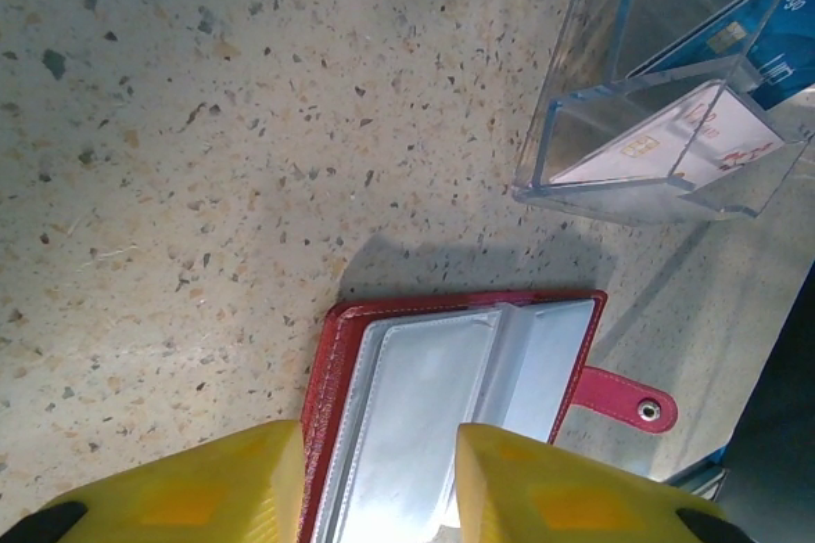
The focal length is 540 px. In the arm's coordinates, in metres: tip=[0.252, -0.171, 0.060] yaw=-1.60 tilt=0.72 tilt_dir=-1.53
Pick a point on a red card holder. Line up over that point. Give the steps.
Red card holder: at (444, 367)
Spot straight below the gripper: (239, 331)
Offset right in the image ≈ 0.062 m
Offset up in the image ≈ -0.035 m
Image right, in the arm's axes = (cos(yaw), sin(yaw)) = (cos(-1.60), sin(-1.60)) = (-0.029, -1.000)
Image up, in the arm's axes = (-sin(yaw), cos(yaw)) = (1.000, -0.029)
Move = offset right · image right + offset up · image up = 0.062 · (-0.029, -1.000) + (-0.035) · (1.000, -0.029) = (-0.037, -0.061) m
New position = tip + move = (0.252, -0.171) + (-0.037, -0.061) = (0.215, -0.232) m
Distance to move = √((-0.037)² + (-0.061)²) = 0.071 m
Lined up before the move (within 0.02 m)? 0.071 ≥ 0.02, so no
